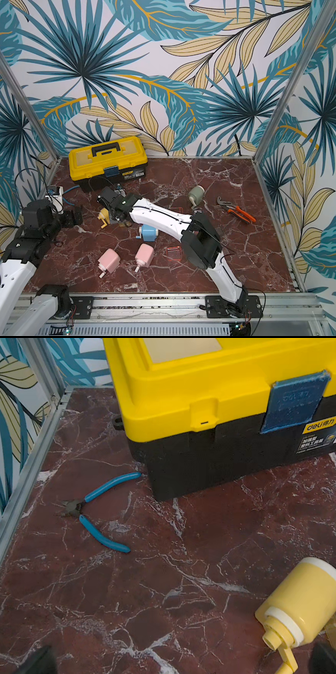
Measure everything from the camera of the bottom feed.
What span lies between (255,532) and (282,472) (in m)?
0.111

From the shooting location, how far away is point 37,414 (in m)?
0.532

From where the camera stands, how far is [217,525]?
0.350 meters

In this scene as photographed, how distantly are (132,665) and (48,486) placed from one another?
26.7 centimetres

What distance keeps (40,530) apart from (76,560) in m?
0.072

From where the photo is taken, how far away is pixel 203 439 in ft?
0.922

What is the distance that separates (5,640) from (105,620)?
0.110m

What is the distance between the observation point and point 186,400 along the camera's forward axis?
0.240 m

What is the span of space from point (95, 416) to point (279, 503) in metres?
0.347

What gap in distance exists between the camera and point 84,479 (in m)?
0.406

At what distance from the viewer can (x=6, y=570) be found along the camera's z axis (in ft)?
1.115

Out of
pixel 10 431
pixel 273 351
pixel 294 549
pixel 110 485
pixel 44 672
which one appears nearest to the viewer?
pixel 44 672

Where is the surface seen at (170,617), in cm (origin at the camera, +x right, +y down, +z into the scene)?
(0.4, 11.9, 29.4)

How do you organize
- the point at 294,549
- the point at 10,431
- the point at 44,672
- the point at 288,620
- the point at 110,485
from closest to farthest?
the point at 44,672, the point at 288,620, the point at 294,549, the point at 110,485, the point at 10,431

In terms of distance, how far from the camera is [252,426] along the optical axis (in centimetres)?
27.7

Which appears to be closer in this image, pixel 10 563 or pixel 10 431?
pixel 10 563

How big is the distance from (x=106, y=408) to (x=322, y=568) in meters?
0.430

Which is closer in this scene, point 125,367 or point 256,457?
point 125,367

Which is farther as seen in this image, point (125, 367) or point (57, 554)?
point (57, 554)

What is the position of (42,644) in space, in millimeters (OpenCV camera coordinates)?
(-136, 141, 292)

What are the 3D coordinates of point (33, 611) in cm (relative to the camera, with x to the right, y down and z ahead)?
(-15.5, 11.4, 31.1)

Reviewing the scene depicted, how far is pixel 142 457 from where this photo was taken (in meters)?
0.271

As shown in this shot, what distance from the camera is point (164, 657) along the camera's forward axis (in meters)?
0.274
